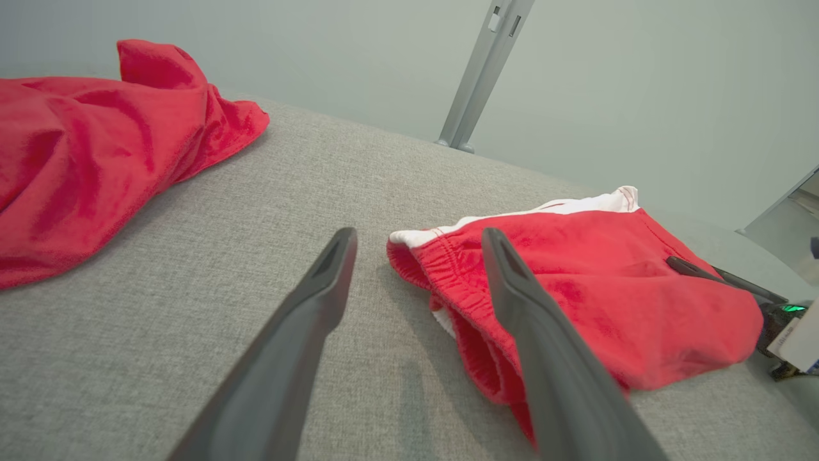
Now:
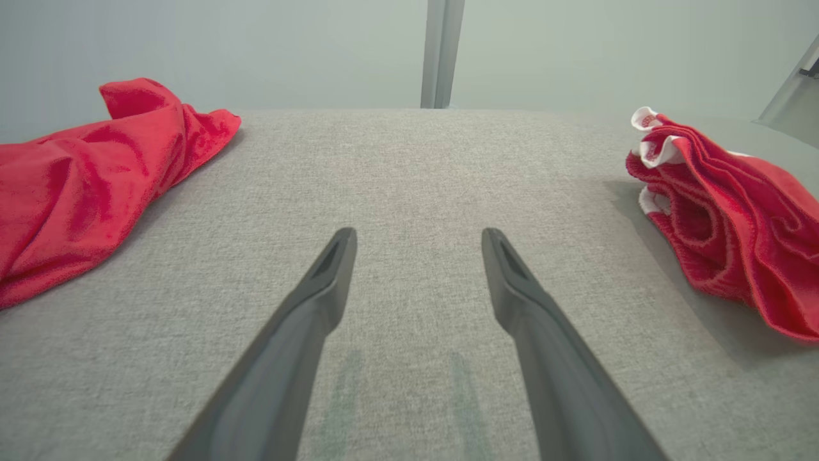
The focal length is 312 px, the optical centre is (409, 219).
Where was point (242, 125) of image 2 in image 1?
[269, 125]
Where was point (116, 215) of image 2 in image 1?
[100, 212]
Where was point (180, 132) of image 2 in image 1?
[201, 123]
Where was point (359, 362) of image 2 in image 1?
out of view
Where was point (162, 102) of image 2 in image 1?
[189, 81]
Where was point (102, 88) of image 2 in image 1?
[121, 44]
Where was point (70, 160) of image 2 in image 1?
[61, 134]
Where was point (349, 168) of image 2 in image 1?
[380, 209]
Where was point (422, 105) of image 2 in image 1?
[442, 136]
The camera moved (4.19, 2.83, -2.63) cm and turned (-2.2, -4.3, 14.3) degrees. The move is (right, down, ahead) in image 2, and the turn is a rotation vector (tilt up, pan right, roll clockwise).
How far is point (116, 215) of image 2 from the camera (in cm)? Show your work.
Match in image 1: (100, 212)
Lens distortion: too large to triangulate
Depth ~ 17.5 cm
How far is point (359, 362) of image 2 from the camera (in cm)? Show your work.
Match in image 1: out of view, so can't triangulate
Depth ~ 14.0 cm
